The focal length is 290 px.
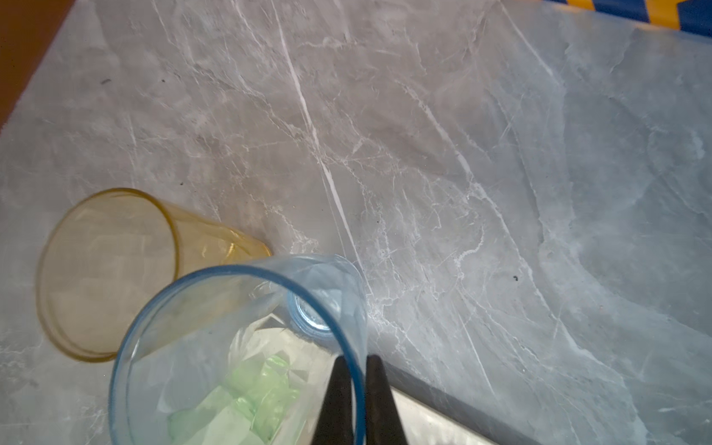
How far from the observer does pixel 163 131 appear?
329 mm

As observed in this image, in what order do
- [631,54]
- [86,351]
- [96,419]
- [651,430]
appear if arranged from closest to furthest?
[86,351] → [651,430] → [631,54] → [96,419]

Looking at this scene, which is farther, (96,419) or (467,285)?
(96,419)

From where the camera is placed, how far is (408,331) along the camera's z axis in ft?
0.853

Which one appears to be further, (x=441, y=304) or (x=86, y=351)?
(x=441, y=304)

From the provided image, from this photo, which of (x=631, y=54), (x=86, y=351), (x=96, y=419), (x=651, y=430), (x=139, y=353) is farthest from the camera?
(x=96, y=419)

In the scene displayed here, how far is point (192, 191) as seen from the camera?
1.026 ft

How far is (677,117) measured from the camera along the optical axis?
0.819ft

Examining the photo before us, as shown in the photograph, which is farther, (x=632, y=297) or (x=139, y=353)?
(x=632, y=297)

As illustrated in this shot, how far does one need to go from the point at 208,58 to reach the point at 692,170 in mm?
501

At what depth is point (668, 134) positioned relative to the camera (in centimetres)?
24.9

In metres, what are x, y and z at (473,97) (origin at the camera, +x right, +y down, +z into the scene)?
(0.119, -0.119, 0.280)

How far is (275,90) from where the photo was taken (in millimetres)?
315

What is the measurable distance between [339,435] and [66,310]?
0.184 meters

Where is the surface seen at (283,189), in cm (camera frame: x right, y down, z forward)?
(-7.4, -3.3, 29.7)

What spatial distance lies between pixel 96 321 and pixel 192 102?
0.811 feet

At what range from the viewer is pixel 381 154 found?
0.287 metres

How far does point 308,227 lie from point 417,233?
0.351 ft

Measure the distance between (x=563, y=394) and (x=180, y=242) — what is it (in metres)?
0.300

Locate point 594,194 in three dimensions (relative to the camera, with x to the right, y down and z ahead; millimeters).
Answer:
(217, -24, 252)

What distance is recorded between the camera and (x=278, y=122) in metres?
0.309

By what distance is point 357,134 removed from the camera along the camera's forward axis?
0.963 ft

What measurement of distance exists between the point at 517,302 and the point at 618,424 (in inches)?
4.28
